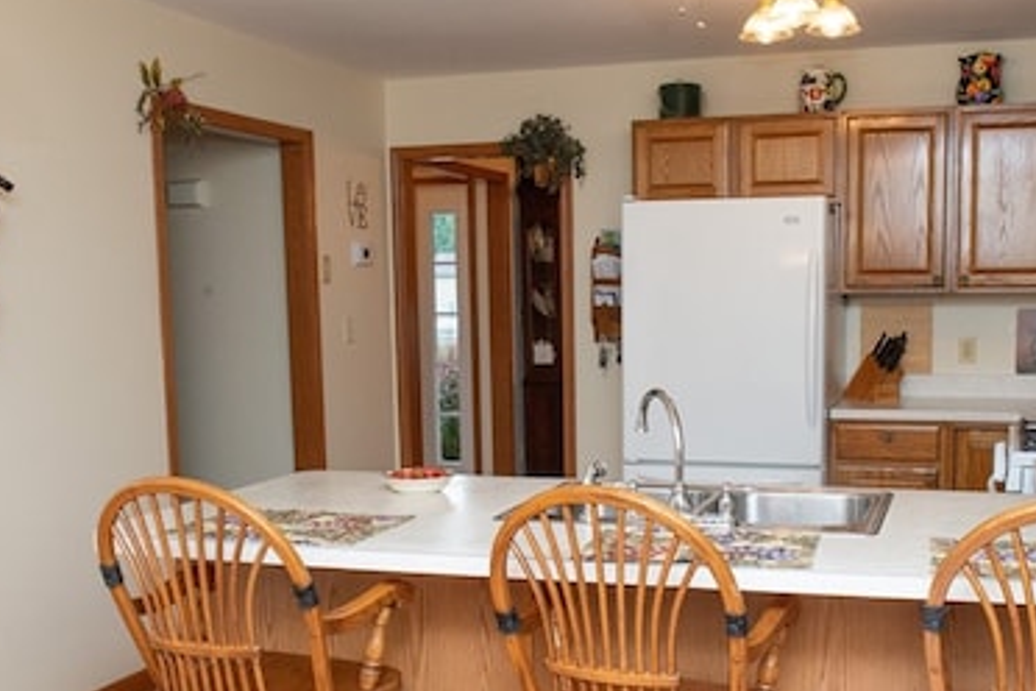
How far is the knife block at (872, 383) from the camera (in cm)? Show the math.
Edge pixels: (847, 381), (902, 381)
Physical size ~ 22.3 cm
Size in the image = 902 - 847 = 55 px
Focal length ~ 1260 px
Distance = focal length * physical size / size in the image = 1260 * 22.3 / 55 = 510.9 cm
